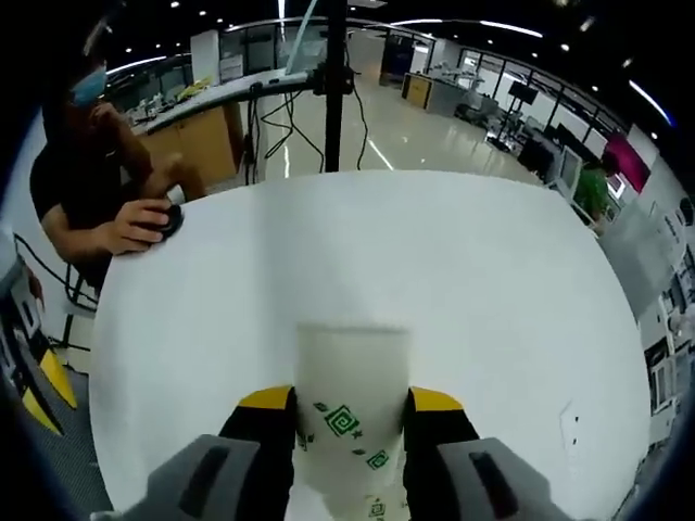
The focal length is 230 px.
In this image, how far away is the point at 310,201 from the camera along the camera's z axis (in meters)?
0.295

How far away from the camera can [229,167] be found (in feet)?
4.467

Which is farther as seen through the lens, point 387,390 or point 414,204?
point 414,204

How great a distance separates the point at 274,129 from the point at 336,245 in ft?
8.746

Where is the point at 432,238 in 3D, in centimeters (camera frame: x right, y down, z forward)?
(10.8, -5.0, 27.7)

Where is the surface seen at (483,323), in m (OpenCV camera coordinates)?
(0.147, 0.052, 0.214)

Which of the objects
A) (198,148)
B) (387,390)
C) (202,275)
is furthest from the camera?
(198,148)

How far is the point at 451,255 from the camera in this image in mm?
264

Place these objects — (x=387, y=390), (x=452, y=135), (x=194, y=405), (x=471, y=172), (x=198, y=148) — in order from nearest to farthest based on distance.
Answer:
(x=387, y=390) → (x=194, y=405) → (x=198, y=148) → (x=471, y=172) → (x=452, y=135)

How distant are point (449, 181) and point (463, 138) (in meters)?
3.358

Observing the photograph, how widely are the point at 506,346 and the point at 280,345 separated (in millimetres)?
235

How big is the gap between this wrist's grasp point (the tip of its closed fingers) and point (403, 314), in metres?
0.098

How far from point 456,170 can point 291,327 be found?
2.360m

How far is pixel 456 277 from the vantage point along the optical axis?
0.806ft

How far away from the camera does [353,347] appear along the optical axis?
86 mm

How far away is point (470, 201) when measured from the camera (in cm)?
34.2

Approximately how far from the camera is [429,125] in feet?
9.011

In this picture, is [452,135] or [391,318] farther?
[452,135]

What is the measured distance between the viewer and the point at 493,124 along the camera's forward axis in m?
3.152

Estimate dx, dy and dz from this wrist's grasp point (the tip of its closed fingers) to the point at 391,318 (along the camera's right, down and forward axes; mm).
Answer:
(29, -16, 83)

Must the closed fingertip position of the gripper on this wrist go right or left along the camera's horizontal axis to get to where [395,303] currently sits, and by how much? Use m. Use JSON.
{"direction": "right", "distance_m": 0.035}

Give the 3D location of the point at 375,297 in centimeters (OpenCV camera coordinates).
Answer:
(2.6, 2.1, 22.2)

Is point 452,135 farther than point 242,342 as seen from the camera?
Yes

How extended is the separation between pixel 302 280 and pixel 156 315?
0.573 feet

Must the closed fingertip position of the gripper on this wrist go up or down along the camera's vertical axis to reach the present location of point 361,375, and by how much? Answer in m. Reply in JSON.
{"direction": "up", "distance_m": 0.018}

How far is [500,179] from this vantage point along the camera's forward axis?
424 millimetres

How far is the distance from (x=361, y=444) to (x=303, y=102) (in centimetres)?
418.5
